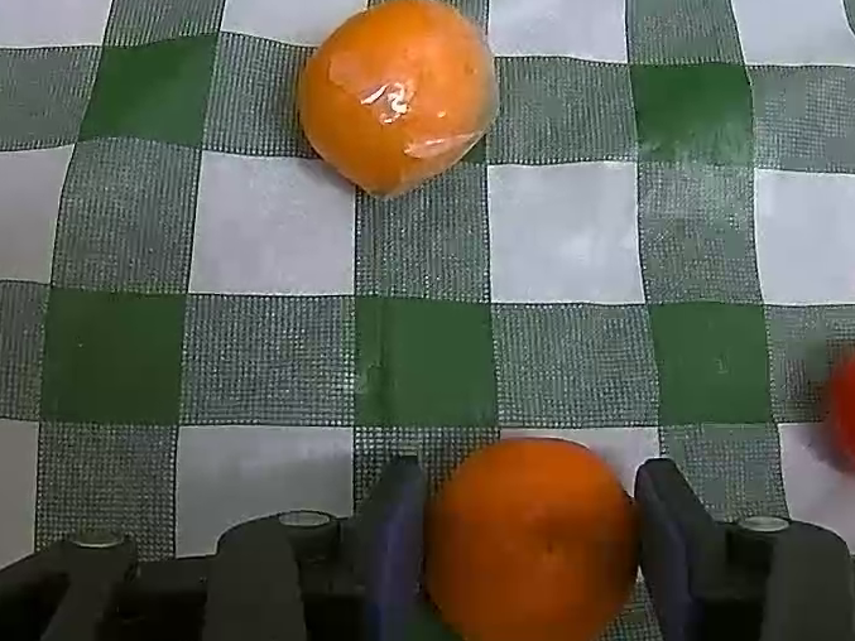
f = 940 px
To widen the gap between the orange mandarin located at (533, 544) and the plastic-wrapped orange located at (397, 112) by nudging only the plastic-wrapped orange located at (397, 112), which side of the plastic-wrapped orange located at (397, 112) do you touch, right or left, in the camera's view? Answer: right
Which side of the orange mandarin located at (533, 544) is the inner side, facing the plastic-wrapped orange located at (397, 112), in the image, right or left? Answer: left
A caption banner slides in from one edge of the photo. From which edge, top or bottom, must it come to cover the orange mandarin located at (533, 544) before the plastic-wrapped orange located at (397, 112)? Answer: bottom
